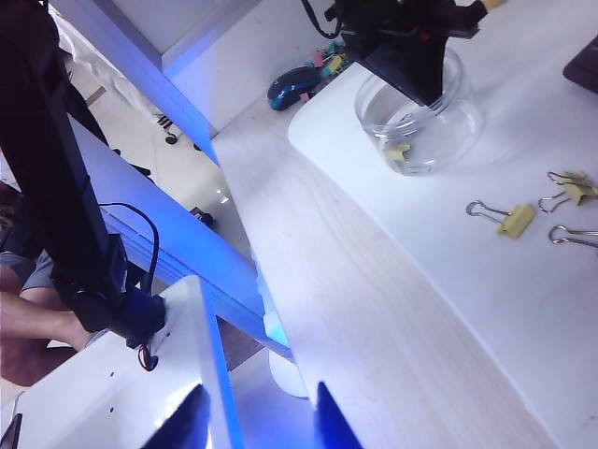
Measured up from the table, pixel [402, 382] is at 0.0 cm.
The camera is 35.5 cm above the table.
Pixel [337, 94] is 6.2 cm above the table.
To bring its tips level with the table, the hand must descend 27.6 cm.
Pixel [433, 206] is 6.1 cm above the table.
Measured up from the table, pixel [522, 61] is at 6.8 cm.
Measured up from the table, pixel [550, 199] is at 6.4 cm.
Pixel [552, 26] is 6.9 cm above the table.
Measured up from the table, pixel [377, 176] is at 6.0 cm.
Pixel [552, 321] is 6.1 cm above the table.
